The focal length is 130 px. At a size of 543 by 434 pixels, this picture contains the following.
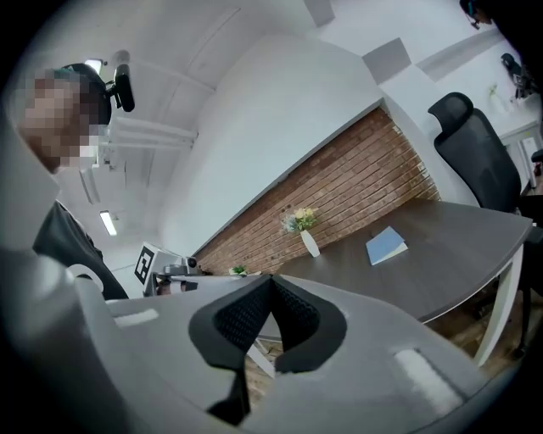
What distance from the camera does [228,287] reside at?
0.267 ft

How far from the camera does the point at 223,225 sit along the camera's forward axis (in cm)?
144.0

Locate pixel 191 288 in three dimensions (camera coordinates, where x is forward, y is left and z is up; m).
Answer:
(0.126, 0.096, -0.090)

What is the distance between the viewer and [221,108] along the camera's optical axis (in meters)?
1.230

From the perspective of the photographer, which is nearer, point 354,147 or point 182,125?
point 354,147

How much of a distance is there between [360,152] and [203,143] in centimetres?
177.3

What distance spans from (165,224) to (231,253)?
2.547 metres

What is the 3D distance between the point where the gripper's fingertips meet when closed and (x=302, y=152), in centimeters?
92.0

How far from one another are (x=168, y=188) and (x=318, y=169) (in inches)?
119.63

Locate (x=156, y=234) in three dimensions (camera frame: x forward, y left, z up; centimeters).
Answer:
(335.7, 377.3, -67.8)

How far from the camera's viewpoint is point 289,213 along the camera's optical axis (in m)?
1.120

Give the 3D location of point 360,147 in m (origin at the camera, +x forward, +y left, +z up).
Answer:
(0.751, -0.626, 0.468)

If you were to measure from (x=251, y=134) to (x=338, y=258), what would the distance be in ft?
3.909

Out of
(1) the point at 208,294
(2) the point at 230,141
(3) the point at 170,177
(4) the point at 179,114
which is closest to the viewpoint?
(1) the point at 208,294

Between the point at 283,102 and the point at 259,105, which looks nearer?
the point at 283,102

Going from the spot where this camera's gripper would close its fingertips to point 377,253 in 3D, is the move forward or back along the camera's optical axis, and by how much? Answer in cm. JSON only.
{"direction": "forward", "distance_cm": 31.4}

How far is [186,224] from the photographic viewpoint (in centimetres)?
202.4

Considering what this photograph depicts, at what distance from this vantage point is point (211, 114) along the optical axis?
4.399 ft

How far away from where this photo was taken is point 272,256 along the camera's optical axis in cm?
128.3

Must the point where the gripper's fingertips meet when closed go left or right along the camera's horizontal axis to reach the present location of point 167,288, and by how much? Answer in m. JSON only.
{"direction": "left", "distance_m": 0.140}

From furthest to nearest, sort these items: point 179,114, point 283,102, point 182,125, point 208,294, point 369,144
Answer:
1. point 182,125
2. point 179,114
3. point 283,102
4. point 369,144
5. point 208,294

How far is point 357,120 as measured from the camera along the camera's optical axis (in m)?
0.680

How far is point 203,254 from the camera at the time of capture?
6.917ft

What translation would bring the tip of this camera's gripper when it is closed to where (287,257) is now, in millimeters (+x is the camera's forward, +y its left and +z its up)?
(1088, -153, -366)

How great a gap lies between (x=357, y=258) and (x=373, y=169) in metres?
0.637

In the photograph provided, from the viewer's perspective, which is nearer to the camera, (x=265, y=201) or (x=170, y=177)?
(x=265, y=201)

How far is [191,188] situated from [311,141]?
5.822 ft
